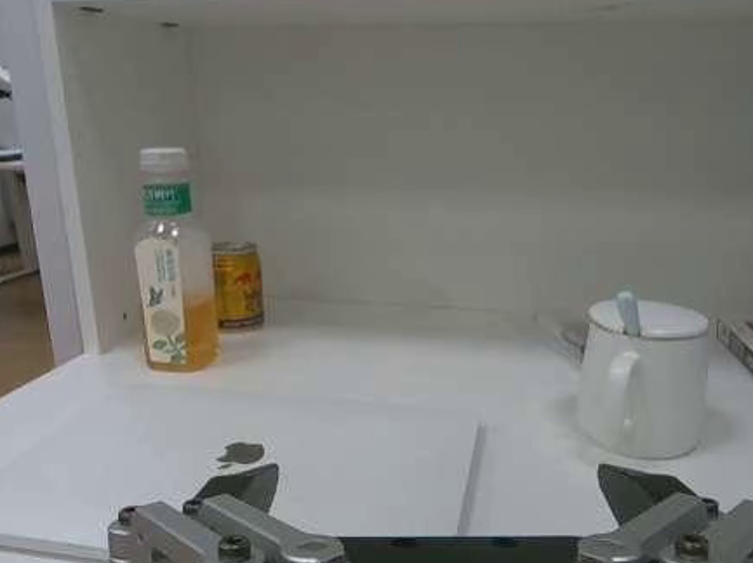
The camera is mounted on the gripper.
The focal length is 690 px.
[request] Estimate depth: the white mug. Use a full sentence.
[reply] The picture puts the white mug at a depth of 470 mm.
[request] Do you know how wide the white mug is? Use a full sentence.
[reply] A grasp on the white mug requires a jaw opening of about 86 mm.
